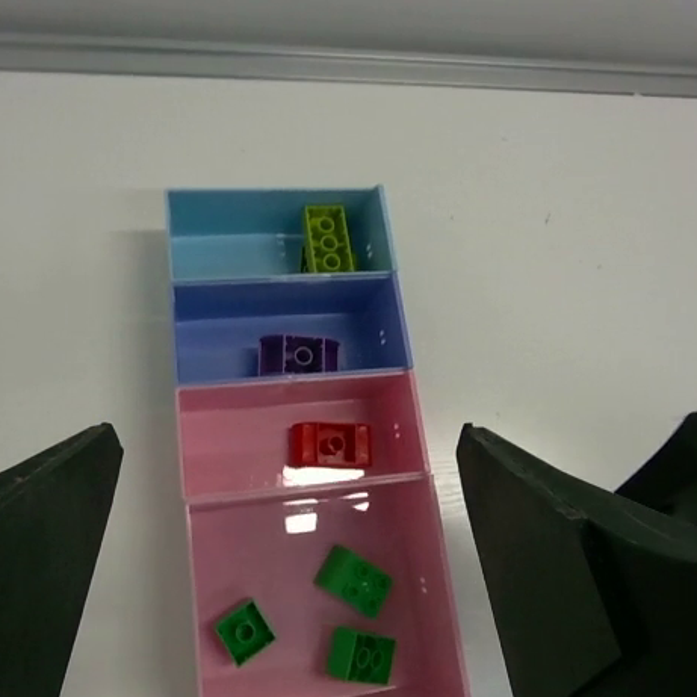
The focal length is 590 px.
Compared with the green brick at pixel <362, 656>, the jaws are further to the left in the image.
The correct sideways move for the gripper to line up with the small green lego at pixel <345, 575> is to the right.
